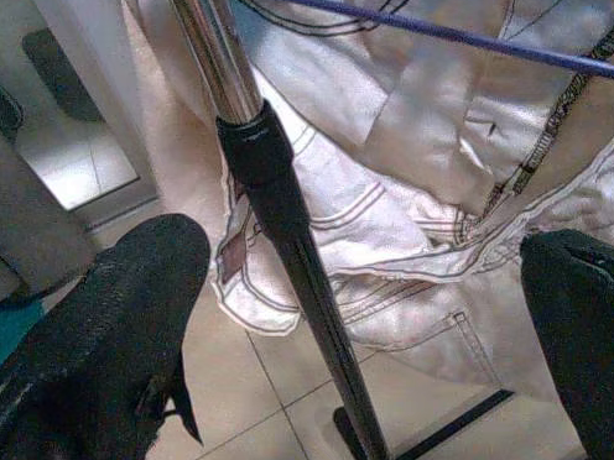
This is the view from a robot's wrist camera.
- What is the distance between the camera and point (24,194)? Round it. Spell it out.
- Ninety-five centimetres
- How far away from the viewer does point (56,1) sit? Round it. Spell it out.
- Ninety-two centimetres
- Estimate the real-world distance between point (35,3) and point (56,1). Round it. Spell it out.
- Four centimetres
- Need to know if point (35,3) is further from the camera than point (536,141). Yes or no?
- Yes
